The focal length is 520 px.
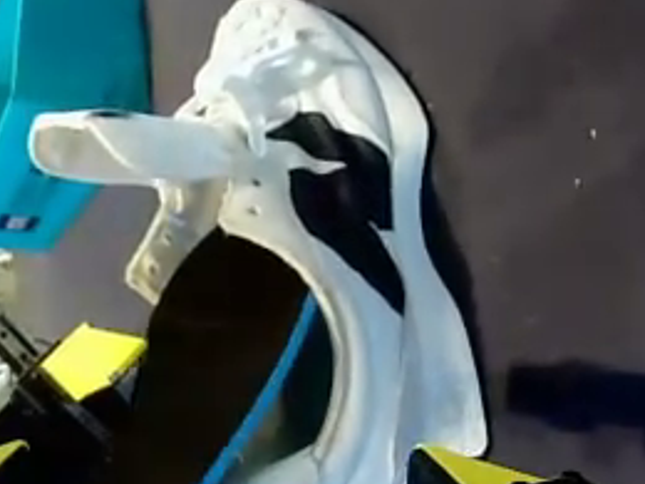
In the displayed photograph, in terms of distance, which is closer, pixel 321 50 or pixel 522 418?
pixel 522 418

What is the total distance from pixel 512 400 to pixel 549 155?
0.351 feet

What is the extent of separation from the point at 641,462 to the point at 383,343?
4.79 inches

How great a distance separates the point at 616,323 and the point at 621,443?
4.8 centimetres

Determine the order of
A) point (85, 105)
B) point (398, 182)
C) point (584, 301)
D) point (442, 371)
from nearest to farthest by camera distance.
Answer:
point (584, 301) → point (442, 371) → point (398, 182) → point (85, 105)

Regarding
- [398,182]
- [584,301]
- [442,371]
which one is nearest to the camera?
[584,301]

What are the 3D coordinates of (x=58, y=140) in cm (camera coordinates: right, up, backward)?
(-10.4, 4.2, -18.8)

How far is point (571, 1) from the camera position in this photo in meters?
0.201

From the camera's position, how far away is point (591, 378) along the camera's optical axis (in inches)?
7.51

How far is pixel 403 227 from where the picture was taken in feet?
0.781

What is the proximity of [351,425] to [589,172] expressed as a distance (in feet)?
0.458

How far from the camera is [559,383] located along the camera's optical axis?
20.1 cm

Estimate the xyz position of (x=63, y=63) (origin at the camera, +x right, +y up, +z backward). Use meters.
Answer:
(-0.228, 0.166, -0.412)

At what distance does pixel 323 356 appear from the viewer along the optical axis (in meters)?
0.184

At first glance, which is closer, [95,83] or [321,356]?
[321,356]

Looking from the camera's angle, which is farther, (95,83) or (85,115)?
(95,83)

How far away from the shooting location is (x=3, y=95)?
710 millimetres

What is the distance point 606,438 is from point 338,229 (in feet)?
0.467

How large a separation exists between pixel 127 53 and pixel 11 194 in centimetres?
21.2

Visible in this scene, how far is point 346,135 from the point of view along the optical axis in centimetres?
23.3

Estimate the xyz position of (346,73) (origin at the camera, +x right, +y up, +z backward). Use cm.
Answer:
(1.3, 8.1, -24.5)

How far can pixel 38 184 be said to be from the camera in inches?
20.02

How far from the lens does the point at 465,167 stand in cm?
24.2
